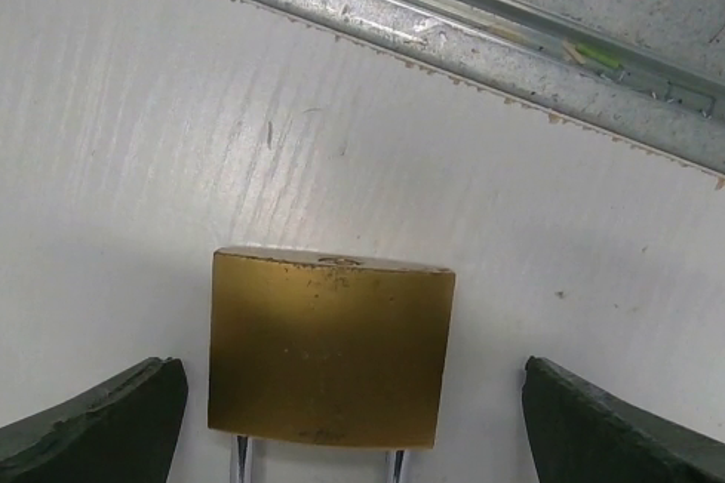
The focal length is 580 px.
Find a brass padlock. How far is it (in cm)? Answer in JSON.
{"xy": [328, 342], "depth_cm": 13.6}
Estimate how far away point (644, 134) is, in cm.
14.3
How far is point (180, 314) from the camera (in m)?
0.151
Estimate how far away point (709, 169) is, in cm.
14.1
